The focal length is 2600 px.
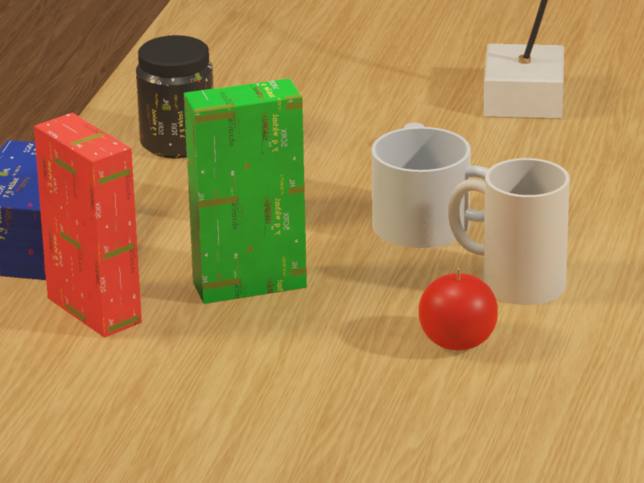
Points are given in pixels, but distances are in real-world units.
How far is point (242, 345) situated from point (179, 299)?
0.313 ft

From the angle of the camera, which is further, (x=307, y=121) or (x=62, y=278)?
(x=307, y=121)

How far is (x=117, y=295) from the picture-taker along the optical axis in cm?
214.3

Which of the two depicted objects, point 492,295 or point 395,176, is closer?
point 492,295

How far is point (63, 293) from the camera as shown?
218.3cm

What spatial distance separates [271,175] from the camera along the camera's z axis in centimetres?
215.8

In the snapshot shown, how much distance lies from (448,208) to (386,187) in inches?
2.87

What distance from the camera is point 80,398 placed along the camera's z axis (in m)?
2.07

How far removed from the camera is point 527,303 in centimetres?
218.7

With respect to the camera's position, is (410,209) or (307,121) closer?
(410,209)

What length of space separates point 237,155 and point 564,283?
0.30 m

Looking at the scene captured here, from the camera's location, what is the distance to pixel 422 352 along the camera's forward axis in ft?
6.97

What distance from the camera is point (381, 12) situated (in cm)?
272.2

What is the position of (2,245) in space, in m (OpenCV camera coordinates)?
(-0.273, 0.004, 2.230)

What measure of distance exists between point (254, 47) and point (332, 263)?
0.46m

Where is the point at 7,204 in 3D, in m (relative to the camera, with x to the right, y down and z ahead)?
(-0.267, -0.031, 2.214)

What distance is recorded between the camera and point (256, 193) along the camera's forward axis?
7.093ft
